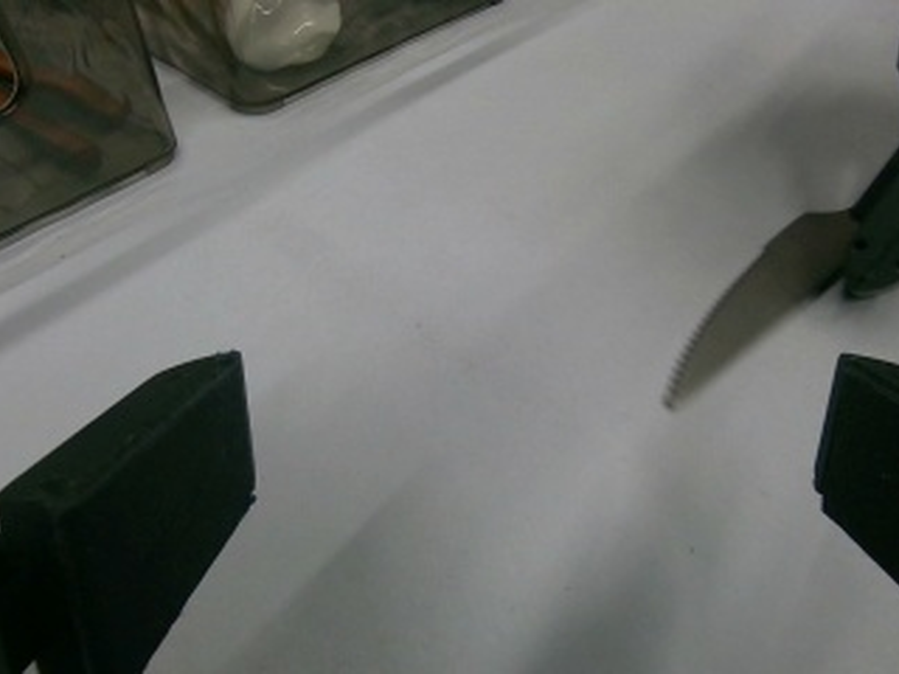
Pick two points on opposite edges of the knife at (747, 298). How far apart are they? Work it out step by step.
True size ≈ 1.7 cm
Opposite edges: (733, 280), (771, 326)
Apparent size = √((771 - 733)² + (326 - 280)²) = 60 px
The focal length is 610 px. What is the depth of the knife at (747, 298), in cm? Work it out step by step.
Distance from the camera = focal length × true size / apparent size = 610 × 1.7 / 60 = 17.3 cm
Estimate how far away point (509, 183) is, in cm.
19.6
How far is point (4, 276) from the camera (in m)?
0.15
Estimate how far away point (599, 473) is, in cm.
13.6
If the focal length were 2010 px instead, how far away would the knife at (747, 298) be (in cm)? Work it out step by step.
Distance from the camera = focal length × true size / apparent size = 2010 × 1.7 / 60 = 57.0 cm
